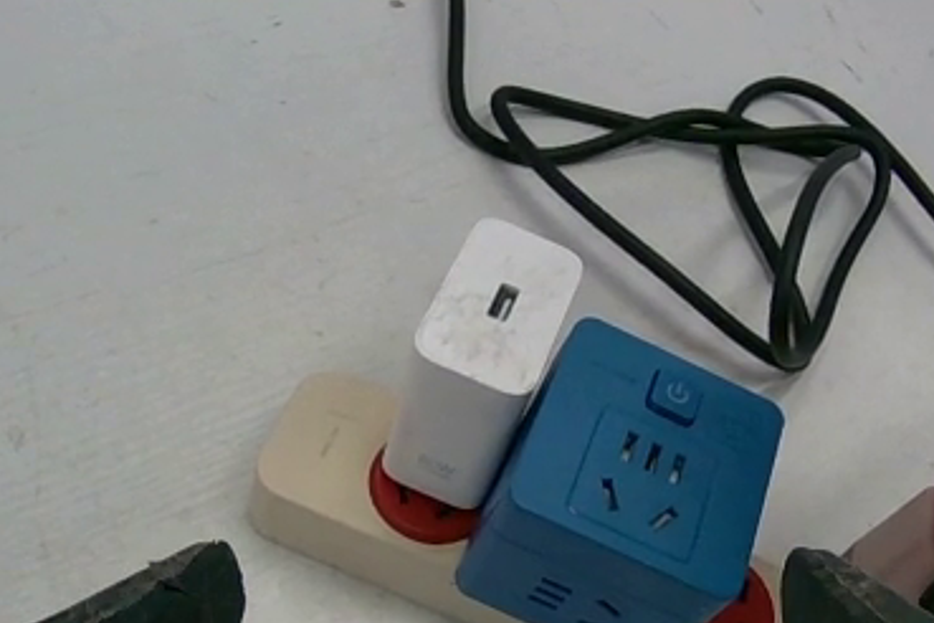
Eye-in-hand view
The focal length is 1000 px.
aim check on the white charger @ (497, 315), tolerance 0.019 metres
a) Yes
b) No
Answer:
b
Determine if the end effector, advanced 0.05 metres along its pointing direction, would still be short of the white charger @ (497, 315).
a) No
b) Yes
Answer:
b
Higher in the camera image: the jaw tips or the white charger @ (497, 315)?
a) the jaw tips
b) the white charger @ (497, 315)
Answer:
b
